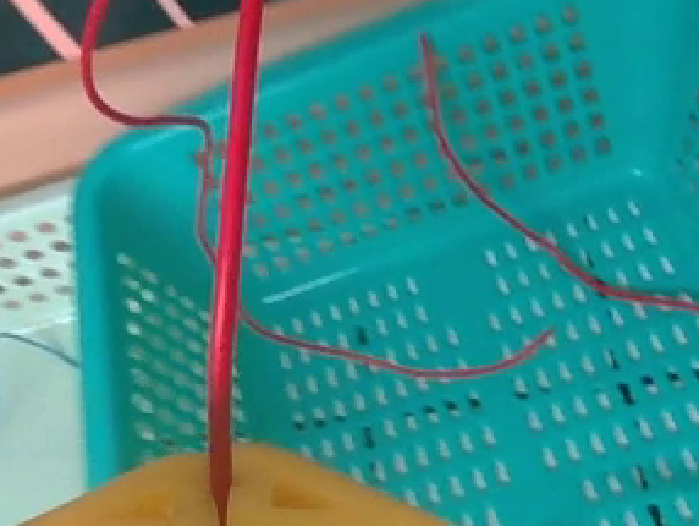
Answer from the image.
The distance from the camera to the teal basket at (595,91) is 40.9 cm.
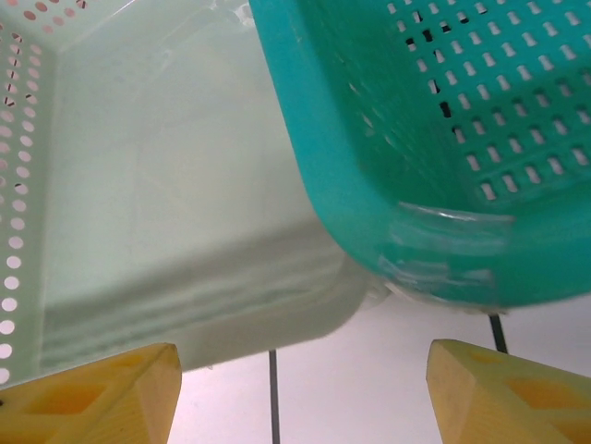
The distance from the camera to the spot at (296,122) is 8.0 cm.
